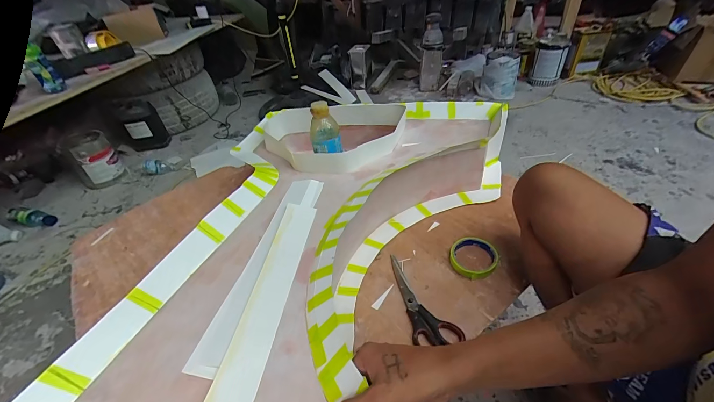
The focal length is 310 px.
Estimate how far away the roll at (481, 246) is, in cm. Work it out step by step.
Edges: (449, 258), (499, 258)
Physical size ≈ 9.8 cm
Size in the image = 499 - 449 = 50 px
Depth = focal length × physical size / size in the image = 310 × 9.8 / 50 = 60.8 cm
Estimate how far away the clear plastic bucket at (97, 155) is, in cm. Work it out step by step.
Edges: (75, 134), (111, 185)
Physical size ≈ 27.6 cm
Size in the image = √((111 - 75)² + (185 - 134)²) = 62 px
Depth = focal length × physical size / size in the image = 310 × 27.6 / 62 = 138.0 cm
